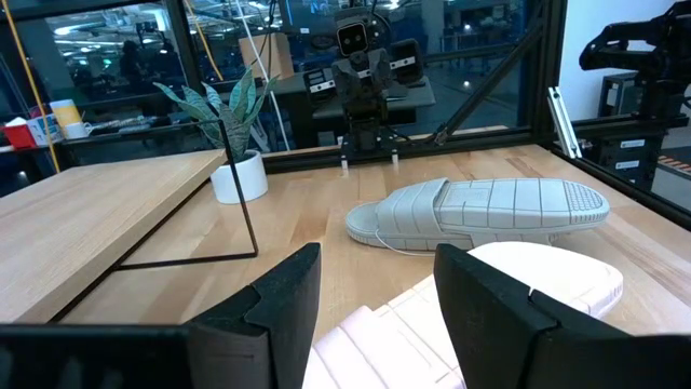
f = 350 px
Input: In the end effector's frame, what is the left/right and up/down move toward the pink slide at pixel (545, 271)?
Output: right: 13.8 cm; down: 8.6 cm
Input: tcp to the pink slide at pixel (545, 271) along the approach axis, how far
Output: about 13.2 cm
